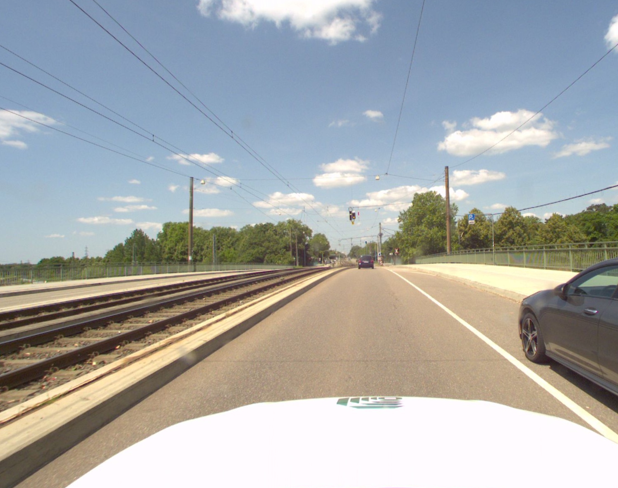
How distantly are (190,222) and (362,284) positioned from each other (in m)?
37.0

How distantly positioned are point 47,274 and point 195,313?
79.8 feet

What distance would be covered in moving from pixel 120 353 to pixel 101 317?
151 inches

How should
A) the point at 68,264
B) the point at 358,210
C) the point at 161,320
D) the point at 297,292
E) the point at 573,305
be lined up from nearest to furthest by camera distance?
the point at 573,305 → the point at 161,320 → the point at 297,292 → the point at 68,264 → the point at 358,210

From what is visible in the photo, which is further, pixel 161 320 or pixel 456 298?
pixel 456 298

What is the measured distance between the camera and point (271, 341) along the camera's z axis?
22.4 ft

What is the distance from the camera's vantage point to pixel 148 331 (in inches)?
286

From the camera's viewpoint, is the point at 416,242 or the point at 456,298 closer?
the point at 456,298

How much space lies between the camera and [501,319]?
7.79 meters

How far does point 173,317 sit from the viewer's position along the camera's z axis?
8125 mm

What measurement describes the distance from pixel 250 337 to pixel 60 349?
2727mm

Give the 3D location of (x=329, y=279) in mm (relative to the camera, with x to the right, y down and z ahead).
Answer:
(1343, 1941, 22478)

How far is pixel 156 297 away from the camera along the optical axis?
13.5 meters

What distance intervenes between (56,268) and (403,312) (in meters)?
27.6

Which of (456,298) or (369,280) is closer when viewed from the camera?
(456,298)

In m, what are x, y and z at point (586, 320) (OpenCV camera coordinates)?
(2.74, 0.74, 3.59)

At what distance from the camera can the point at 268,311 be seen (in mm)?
9704

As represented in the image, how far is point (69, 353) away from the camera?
5479mm

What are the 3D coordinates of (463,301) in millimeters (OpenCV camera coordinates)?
(4437, 1600, 10843)

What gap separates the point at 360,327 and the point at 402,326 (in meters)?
0.82

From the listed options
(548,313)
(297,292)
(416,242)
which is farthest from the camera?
(416,242)

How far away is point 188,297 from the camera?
13.8 meters

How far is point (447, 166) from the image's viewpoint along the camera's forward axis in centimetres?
4509
